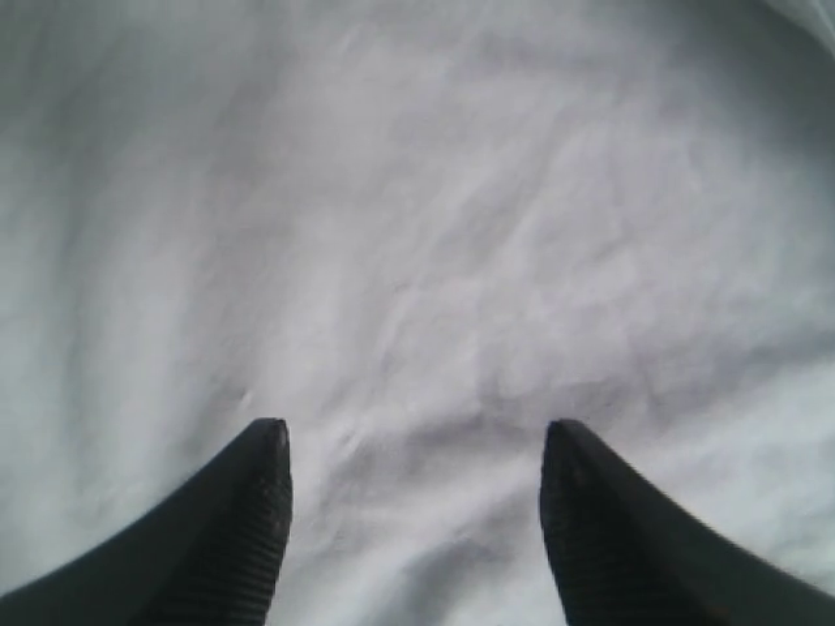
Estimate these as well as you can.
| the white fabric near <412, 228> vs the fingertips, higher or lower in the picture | higher |
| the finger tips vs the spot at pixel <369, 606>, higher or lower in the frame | higher |
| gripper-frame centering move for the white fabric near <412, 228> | 1 mm to the right; 25 mm up |
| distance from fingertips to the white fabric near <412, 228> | 74 mm |
